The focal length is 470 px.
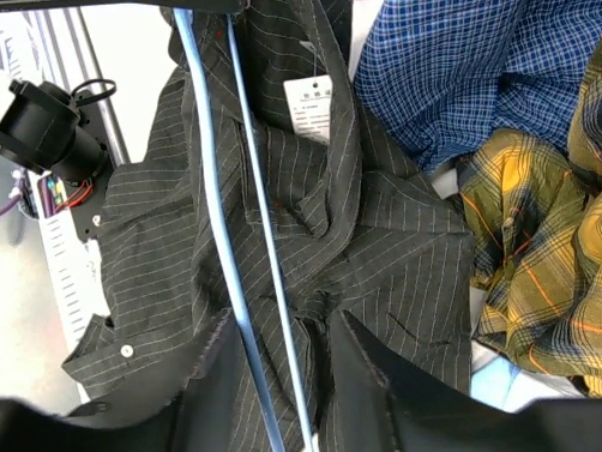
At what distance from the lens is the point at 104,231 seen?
528mm

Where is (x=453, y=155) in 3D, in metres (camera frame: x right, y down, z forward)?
(0.141, -0.065, 0.441)

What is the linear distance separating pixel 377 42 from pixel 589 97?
0.13 metres

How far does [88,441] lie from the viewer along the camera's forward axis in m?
0.04

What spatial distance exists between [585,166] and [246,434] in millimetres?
338

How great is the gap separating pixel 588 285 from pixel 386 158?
0.590 feet

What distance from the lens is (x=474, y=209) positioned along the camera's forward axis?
1.351 ft

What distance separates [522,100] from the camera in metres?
0.44

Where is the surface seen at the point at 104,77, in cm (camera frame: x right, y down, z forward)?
(-25.6, -19.4, 61.0)

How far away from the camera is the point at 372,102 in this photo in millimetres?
359

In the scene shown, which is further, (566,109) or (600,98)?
(566,109)

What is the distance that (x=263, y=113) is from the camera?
38.5 cm

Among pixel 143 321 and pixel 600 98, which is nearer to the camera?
pixel 600 98

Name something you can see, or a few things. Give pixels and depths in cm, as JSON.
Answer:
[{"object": "black shirt", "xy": [378, 228], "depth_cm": 41.6}]

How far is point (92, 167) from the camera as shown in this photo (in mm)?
547

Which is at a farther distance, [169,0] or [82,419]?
[169,0]

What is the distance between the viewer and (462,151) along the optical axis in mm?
438

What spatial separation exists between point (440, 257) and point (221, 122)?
0.720ft
